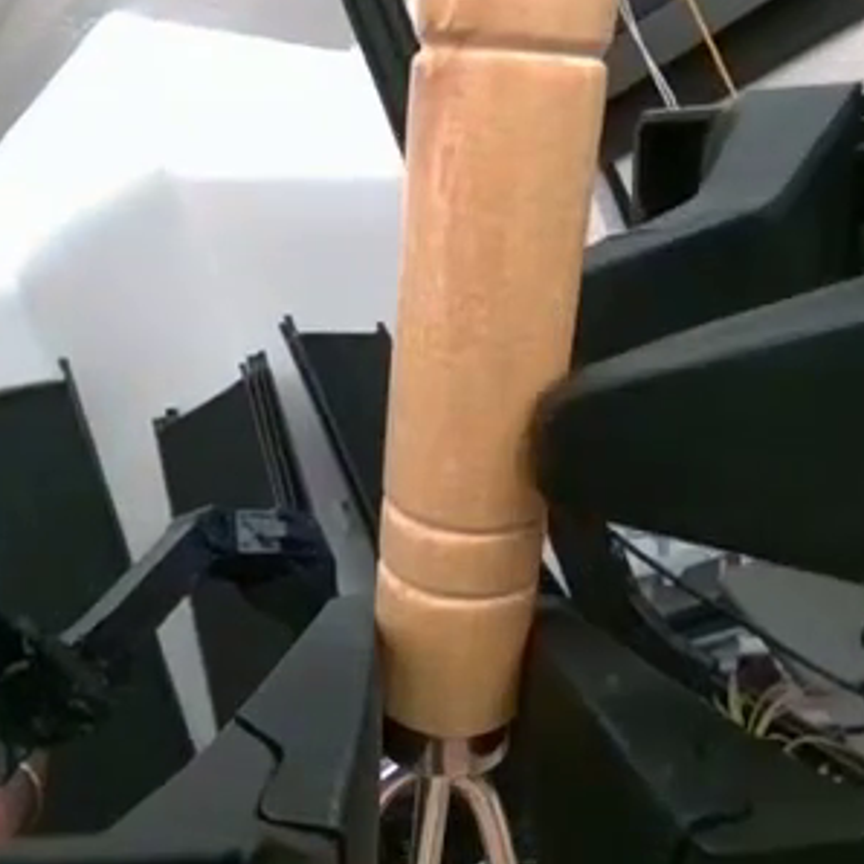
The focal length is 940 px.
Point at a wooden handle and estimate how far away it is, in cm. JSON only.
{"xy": [508, 82], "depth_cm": 7.3}
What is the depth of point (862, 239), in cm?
14.3
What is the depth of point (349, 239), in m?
3.48
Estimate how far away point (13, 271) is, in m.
3.58
